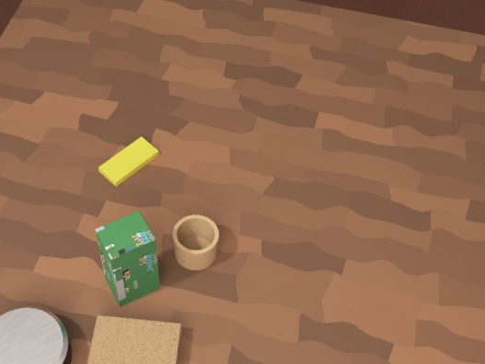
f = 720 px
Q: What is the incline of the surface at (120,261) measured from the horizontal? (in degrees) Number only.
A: 90
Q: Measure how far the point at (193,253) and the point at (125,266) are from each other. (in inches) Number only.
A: 3.2
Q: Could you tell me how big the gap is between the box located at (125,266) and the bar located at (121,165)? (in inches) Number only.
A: 4.2
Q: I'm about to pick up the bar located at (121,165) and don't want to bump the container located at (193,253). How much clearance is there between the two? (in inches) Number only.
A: 4.0
